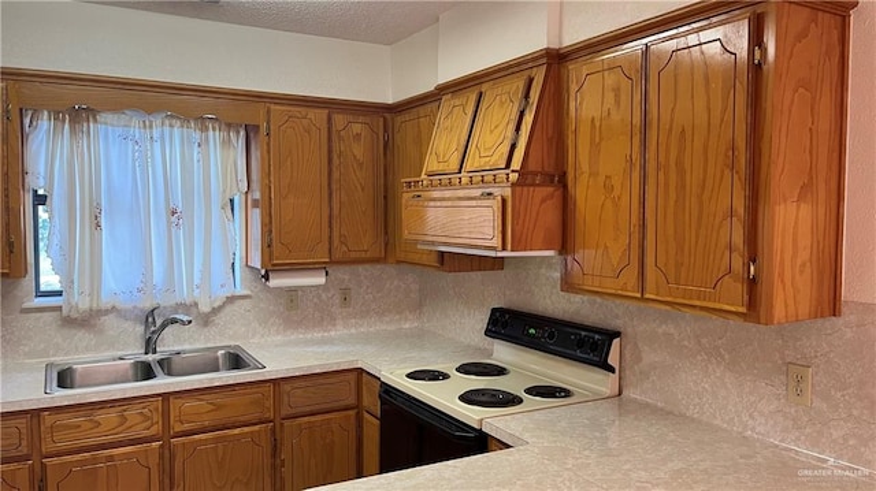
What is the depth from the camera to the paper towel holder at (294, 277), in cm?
335.9
